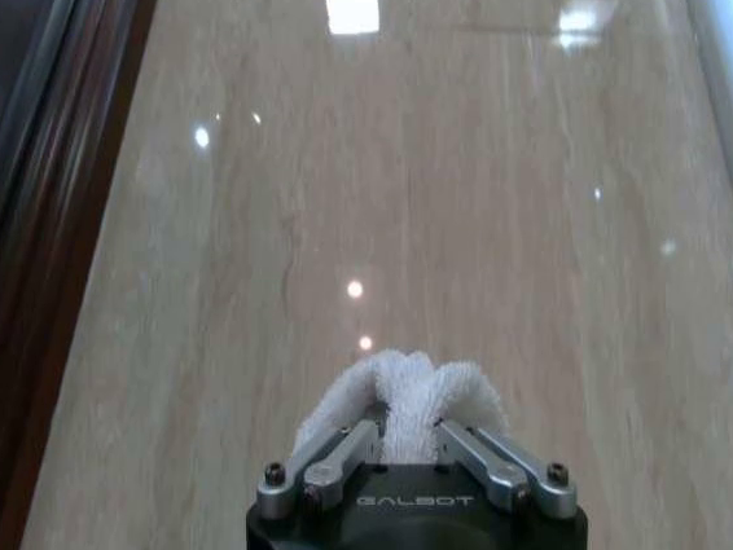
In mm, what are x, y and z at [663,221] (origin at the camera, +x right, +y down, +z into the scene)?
(231, -31, 316)

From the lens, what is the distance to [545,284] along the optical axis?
30.4 centimetres

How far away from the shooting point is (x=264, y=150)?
0.35 meters

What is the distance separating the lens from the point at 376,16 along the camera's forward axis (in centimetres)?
39.7

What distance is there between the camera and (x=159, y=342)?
30.3 cm

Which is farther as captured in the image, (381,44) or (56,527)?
(381,44)

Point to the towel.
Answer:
(404,397)

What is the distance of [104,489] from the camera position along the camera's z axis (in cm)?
27.3

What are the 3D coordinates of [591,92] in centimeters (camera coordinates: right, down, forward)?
(19.7, -12.0, 35.8)

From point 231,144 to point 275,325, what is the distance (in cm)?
13.1

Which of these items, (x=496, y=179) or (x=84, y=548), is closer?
(x=84, y=548)

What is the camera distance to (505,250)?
31.4 cm

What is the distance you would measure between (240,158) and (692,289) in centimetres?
35.7

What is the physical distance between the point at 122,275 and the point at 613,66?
0.43 metres

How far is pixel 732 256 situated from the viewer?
304 millimetres

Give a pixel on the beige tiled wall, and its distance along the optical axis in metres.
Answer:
(453,194), 0.331 metres

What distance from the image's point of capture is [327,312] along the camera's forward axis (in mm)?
304

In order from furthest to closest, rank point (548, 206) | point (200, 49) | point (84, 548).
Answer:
point (200, 49)
point (548, 206)
point (84, 548)

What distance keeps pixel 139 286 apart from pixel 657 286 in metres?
0.38
